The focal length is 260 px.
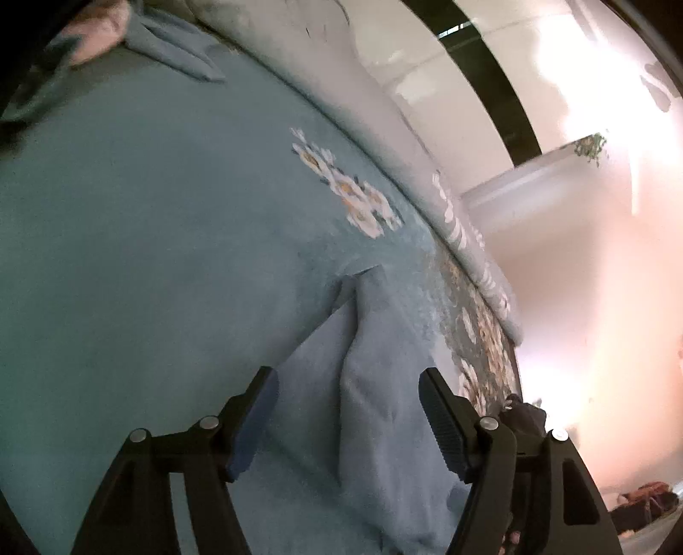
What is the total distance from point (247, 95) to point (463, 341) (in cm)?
53.4

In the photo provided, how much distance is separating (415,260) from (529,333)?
216.4cm

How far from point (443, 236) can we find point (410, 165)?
0.204 m

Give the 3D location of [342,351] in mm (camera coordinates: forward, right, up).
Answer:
(177, -1, -36)

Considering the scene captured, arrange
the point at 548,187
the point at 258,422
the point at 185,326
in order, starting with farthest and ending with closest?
1. the point at 548,187
2. the point at 185,326
3. the point at 258,422

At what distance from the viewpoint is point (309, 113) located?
1.151ft

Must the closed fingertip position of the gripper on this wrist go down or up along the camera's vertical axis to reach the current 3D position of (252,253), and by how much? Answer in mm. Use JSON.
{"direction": "up", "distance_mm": 67}

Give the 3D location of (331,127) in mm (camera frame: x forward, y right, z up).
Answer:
(386, -23, 298)

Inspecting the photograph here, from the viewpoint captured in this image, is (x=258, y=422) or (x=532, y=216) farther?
(x=532, y=216)

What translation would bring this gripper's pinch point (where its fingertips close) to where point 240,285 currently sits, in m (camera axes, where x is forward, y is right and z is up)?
(0.027, -0.065, 0.043)

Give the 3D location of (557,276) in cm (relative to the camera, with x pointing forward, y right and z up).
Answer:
(190.0, 204.3, 22.1)

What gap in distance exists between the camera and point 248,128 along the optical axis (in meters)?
0.223

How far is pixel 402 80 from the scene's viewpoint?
46.04 inches

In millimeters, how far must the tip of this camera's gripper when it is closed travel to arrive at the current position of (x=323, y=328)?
49

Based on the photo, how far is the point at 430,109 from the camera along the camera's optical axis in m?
1.302

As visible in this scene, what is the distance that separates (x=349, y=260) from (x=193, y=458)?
0.232 m

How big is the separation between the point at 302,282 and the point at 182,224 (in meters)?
0.100

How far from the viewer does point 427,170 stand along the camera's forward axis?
59.3 centimetres

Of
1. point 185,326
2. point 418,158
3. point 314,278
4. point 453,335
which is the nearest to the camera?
point 185,326

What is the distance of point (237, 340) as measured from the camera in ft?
0.463

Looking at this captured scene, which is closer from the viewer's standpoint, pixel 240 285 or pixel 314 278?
pixel 240 285

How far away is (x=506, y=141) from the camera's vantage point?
4.437 ft

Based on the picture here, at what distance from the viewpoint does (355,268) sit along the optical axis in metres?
0.271

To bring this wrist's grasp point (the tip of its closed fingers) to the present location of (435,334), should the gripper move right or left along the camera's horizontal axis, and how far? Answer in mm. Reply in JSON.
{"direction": "right", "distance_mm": 132}

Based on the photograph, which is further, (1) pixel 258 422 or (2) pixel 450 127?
(2) pixel 450 127

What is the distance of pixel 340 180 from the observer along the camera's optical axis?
33.2 centimetres

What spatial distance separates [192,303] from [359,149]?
0.442 meters
